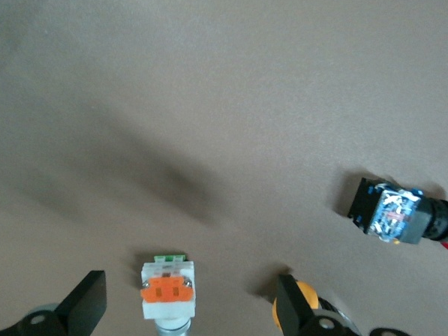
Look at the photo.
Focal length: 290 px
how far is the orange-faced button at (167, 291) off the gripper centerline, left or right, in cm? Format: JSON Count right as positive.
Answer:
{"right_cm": -1.9}
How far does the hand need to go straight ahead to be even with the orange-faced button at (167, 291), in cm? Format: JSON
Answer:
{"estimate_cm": 3.1}
